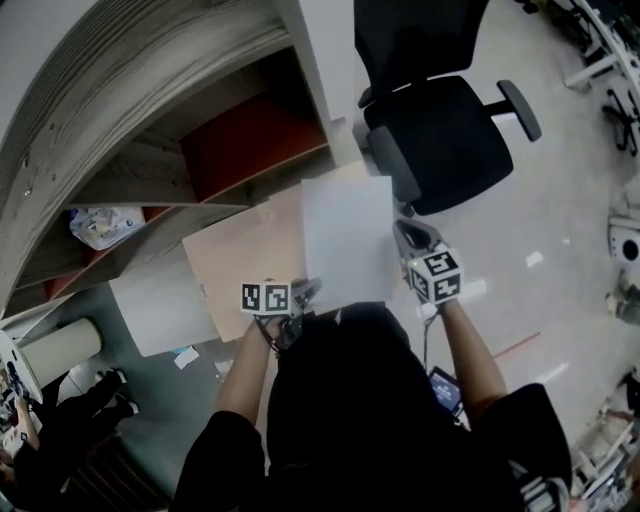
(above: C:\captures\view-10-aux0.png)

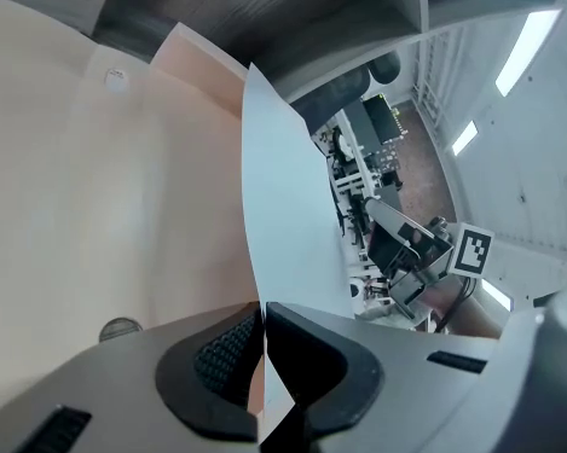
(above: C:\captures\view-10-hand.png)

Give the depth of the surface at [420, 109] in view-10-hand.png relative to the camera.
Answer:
Around 3.34 metres.
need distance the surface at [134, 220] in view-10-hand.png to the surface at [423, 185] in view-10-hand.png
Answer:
It comes to 4.92 metres.
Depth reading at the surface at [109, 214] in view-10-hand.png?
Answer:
Close to 0.08 metres.
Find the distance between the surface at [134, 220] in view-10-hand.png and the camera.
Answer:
The depth is 0.10 metres.
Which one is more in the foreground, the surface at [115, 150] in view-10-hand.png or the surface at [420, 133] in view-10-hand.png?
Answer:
That's the surface at [115, 150] in view-10-hand.png.
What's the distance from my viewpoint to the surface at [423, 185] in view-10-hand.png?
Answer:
The camera is 3.63 metres from the surface at [423, 185] in view-10-hand.png.
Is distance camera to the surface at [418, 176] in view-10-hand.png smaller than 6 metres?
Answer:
yes
